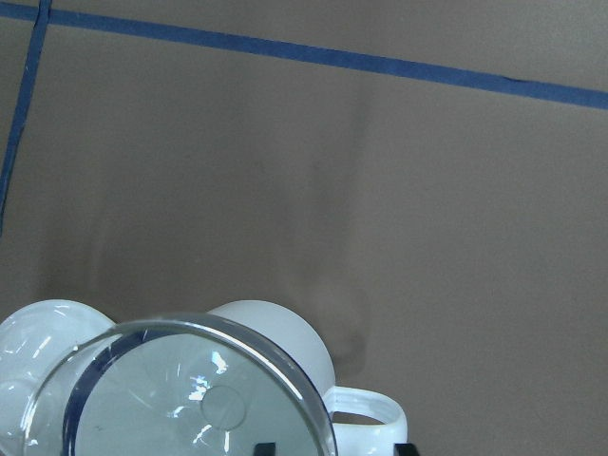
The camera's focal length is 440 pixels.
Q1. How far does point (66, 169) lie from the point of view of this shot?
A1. Around 28.5 cm.

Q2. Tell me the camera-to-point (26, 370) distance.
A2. Around 27.6 cm.

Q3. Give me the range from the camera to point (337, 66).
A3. Around 26.4 cm.

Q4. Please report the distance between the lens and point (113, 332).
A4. Around 18.6 cm.

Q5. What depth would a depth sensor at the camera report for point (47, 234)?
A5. Around 28.6 cm.

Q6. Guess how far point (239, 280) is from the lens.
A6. Around 26.9 cm.

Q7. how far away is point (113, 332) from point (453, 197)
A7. Around 19.0 cm.

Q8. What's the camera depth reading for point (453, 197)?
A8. Around 25.4 cm.

